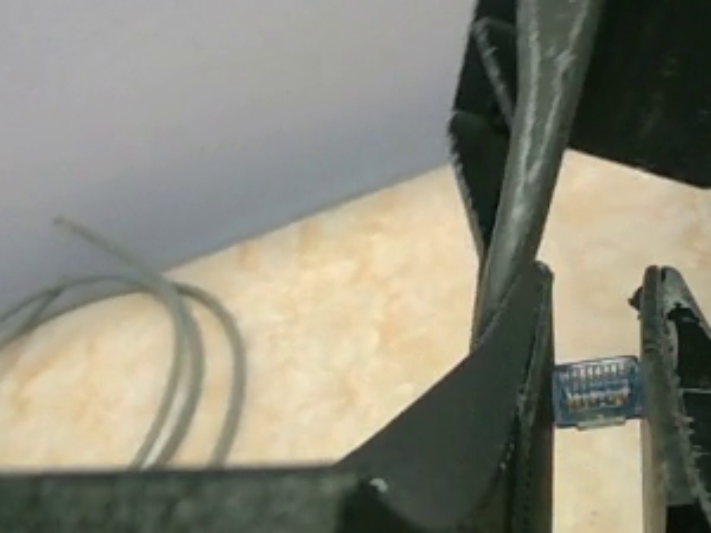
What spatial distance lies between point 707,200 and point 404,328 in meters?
0.22

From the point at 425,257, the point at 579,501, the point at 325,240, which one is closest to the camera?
the point at 579,501

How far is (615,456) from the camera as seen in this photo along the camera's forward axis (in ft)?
1.84

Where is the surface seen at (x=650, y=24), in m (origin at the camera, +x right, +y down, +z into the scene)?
(0.058, -0.048, 0.194)

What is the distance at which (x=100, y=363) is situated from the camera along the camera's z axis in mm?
838

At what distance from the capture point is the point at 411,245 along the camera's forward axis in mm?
766

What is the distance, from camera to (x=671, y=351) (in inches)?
4.19

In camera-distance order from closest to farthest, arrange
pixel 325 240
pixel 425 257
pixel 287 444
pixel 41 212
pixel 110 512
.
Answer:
pixel 110 512, pixel 287 444, pixel 425 257, pixel 325 240, pixel 41 212

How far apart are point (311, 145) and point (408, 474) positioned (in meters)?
0.79

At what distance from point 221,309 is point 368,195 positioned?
13.9cm

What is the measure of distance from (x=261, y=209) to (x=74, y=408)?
206 mm

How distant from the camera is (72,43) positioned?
80.8cm

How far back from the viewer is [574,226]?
27.46 inches

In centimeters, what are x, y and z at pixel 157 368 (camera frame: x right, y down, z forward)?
(-13.5, 7.1, 80.3)

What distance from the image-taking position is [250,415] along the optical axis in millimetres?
723

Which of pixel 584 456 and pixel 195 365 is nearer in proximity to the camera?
pixel 584 456

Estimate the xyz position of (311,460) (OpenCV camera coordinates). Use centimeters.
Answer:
(-2.2, 11.8, 67.0)

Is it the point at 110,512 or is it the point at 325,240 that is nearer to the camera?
the point at 110,512

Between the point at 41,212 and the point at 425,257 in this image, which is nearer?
the point at 425,257

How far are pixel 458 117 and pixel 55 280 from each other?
786mm

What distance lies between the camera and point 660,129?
0.671 ft

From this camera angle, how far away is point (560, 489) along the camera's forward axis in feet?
1.85

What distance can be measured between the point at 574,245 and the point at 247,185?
316mm
